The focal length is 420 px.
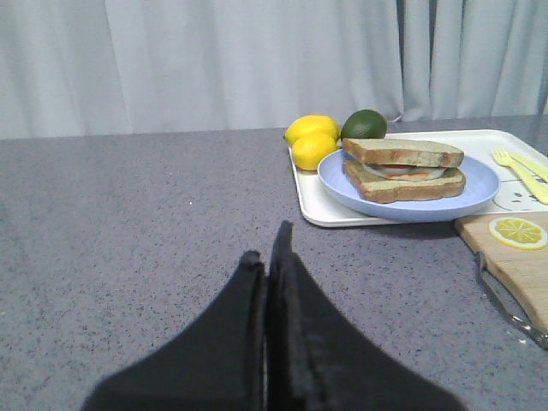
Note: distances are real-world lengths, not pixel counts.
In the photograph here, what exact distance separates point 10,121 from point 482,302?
2.664ft

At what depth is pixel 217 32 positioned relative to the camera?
2.368 ft

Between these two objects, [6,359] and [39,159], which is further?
[39,159]

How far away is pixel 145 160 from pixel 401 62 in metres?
0.48

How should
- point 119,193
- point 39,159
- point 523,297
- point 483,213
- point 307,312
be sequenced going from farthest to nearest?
point 39,159
point 119,193
point 483,213
point 523,297
point 307,312

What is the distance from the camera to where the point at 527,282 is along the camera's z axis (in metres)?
0.39

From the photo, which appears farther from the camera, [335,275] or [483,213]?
[483,213]

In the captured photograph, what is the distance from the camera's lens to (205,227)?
1.688 feet

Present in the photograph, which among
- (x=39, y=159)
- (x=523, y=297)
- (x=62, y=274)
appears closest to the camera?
(x=523, y=297)

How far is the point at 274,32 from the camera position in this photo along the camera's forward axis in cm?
72.9

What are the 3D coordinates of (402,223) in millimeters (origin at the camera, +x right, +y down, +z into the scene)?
(153, 44, 504)

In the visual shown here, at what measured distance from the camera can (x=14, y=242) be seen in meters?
0.50

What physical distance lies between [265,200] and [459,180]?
0.25 meters

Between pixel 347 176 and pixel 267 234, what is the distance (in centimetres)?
16.8

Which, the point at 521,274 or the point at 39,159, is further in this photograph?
the point at 39,159

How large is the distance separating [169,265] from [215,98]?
1.346 ft

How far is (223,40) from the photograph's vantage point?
2.396ft

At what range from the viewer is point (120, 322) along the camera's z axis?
1.259 feet

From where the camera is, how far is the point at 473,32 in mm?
761

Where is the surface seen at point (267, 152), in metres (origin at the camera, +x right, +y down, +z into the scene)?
(-0.012, -0.057, 0.712)

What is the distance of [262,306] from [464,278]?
0.38m

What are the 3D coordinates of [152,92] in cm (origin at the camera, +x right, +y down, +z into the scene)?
(-22.1, -17.1, 76.3)

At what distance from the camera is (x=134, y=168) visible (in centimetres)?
67.0
